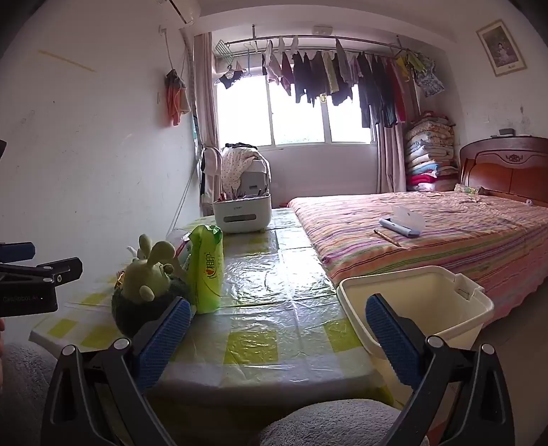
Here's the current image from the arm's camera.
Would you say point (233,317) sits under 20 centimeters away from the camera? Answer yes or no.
No

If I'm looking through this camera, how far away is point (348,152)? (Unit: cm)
Around 292 centimeters

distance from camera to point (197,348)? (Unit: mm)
Around 220 millimeters

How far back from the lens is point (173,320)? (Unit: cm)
Around 9 centimeters

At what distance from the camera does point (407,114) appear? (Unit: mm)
Around 2609 millimeters

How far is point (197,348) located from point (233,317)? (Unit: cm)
Around 8 centimeters

